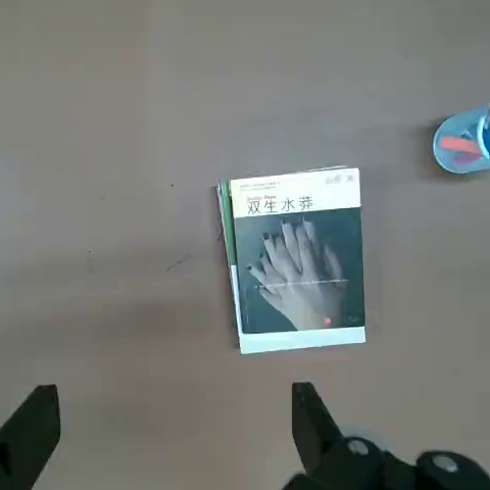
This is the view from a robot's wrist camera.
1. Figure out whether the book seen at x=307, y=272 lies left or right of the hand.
right
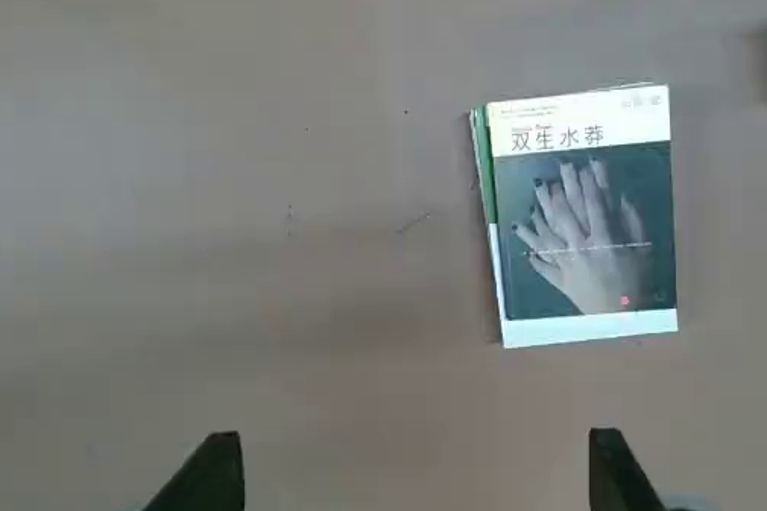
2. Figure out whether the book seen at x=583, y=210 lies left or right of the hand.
right
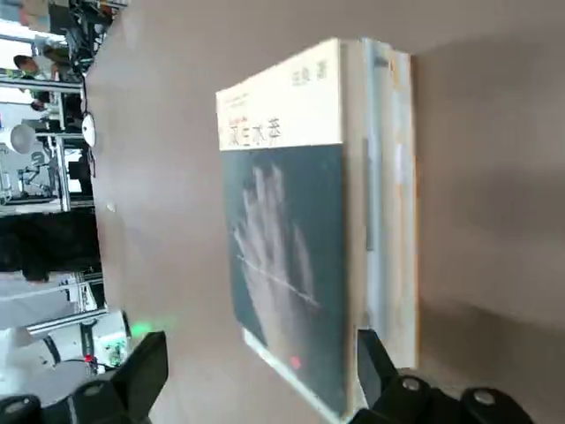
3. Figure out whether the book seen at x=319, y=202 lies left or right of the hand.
right
